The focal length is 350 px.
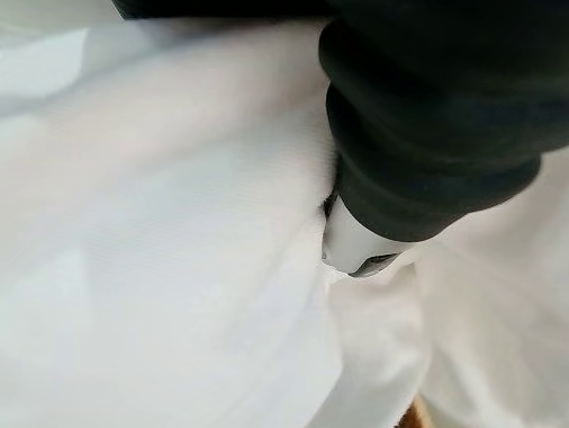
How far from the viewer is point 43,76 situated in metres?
0.090

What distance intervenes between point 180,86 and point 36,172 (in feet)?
0.148

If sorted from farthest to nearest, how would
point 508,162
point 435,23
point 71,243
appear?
point 71,243, point 508,162, point 435,23

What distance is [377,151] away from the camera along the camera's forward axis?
0.079 m

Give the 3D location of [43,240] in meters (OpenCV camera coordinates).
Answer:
(-0.069, 0.008, 0.098)

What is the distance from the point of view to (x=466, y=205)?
8.3cm

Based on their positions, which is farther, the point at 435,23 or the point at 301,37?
the point at 301,37

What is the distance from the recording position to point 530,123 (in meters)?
0.064

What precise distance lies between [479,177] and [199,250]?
71 mm

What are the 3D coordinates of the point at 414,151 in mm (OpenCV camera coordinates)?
(26, -13, 73)

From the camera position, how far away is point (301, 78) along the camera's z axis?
0.085 meters

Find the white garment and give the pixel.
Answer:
(127, 264)

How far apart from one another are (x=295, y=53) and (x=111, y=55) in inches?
1.84

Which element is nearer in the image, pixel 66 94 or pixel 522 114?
pixel 522 114

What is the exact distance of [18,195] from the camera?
0.092 meters

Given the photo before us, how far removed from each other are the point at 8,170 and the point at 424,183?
103 millimetres

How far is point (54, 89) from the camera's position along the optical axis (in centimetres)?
9.0

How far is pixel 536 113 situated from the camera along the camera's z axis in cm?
6.3
